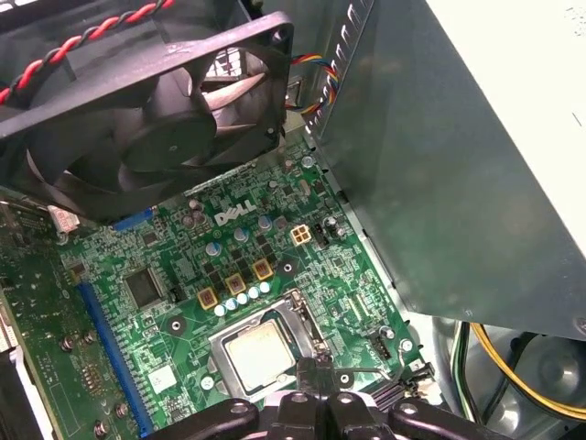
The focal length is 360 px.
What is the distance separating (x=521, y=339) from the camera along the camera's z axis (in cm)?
24.3

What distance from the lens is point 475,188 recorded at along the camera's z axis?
0.401 feet

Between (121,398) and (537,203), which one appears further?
(121,398)

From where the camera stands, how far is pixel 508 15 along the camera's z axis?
0.105m

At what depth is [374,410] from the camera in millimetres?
111

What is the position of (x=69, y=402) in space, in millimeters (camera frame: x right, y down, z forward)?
(-94, 75, 150)

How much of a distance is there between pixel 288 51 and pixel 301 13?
56mm

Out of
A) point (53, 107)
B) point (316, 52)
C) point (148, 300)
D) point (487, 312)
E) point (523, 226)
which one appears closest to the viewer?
point (53, 107)

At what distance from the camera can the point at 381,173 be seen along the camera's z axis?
18.4 centimetres

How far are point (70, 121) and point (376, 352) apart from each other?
200 millimetres

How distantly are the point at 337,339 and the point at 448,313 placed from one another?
0.069m

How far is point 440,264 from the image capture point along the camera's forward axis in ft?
0.557

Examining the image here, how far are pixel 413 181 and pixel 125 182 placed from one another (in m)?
0.126

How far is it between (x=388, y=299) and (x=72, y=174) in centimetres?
18.6

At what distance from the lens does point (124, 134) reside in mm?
120

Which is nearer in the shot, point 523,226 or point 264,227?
point 523,226

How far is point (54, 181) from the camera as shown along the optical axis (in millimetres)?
124

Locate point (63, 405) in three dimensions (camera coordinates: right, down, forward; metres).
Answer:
(-0.094, 0.074, 0.146)

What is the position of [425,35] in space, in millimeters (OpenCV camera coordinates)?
(41, -59, 111)

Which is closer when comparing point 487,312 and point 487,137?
point 487,137

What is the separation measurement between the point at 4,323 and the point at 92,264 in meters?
0.075

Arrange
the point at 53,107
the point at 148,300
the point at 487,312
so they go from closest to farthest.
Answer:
the point at 53,107
the point at 487,312
the point at 148,300

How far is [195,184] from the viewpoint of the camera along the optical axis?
0.188 m
